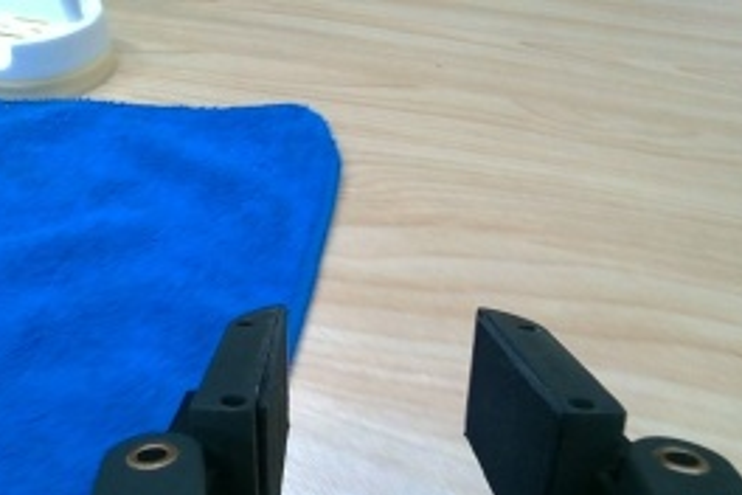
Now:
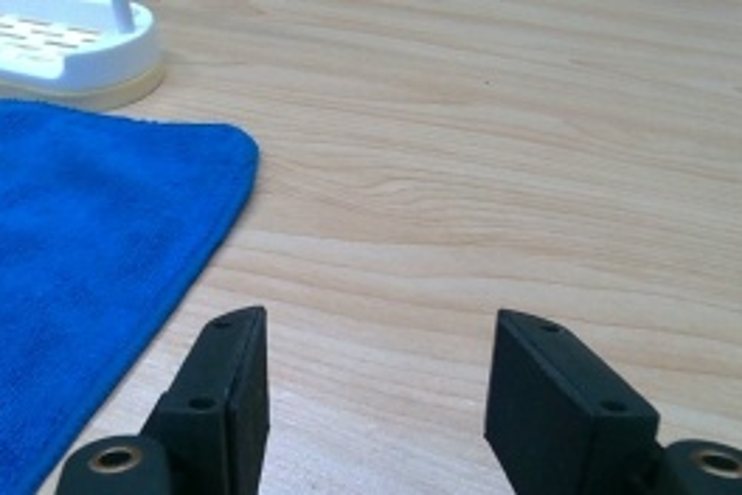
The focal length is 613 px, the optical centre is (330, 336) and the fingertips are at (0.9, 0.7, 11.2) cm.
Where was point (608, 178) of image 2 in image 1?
[556, 156]
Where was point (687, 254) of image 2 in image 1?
[631, 228]
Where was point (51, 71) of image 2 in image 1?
out of view
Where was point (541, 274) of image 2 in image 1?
[492, 251]
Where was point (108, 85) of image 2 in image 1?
[60, 75]
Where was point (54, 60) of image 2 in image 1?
[1, 51]
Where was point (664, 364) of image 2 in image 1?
[610, 333]
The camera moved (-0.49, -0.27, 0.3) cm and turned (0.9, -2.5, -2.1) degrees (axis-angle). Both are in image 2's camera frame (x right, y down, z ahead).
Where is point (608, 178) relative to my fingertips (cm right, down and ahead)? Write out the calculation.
Match in image 1: (556, 156)
Lens distortion: small
Corrected for the turn = (556, 156) rotated by (-0.9, 2.5, 2.1) degrees = (592, 172)
Disparity in x = 592 − 608 = -16 px
Pixels from centre = 592 − 330 = 262 px
Depth = (focal length × move right − pixels from centre × move ahead) / disparity = (613 × (-0.49) − 262 × 0.3) / (-16) = (-300.37 − 78.6) / (-16) = -378.97 / (-16) = 23.7 cm
Right of the camera = (x − centre x) × depth / focal length = (608 − 330) × 23.7 / 613 = 10.7 cm
Down from the camera = (y − centre y) × depth / focal length = (178 − 336) × 23.7 / 613 = -6.1 cm
From the fingertips = (right, down, depth) − fingertips = (10.7, -6.1, 23.7) − (0.9, 0.7, 11.2) = (9.8, -6.8, 12.5) cm
Between the fingers? no
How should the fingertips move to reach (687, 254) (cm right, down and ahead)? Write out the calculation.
Match in image 1: (631, 228)
Lens distortion: small
Corrected for the turn = (631, 228) rotated by (-0.9, 2.5, 2.1) degrees = (668, 247)
Disparity in x = 668 − 687 = -19 px
Pixels from centre = 668 − 330 = 338 px
Depth = (focal length × move right − pixels from centre × move ahead) / disparity = (613 × (-0.49) − 338 × 0.3) / (-19) = (-300.37 − 101.4) / (-19) = -401.77 / (-19) = 21.1 cm
Right of the camera = (x − centre x) × depth / focal length = (687 − 330) × 21.1 / 613 = 12.3 cm
Down from the camera = (y − centre y) × depth / focal length = (254 − 336) × 21.1 / 613 = -2.8 cm
From the fingertips = (right, down, depth) − fingertips = (12.3, -2.8, 21.1) − (0.9, 0.7, 11.2) = (11.4, -3.5, 9.9) cm
Between the fingers? no
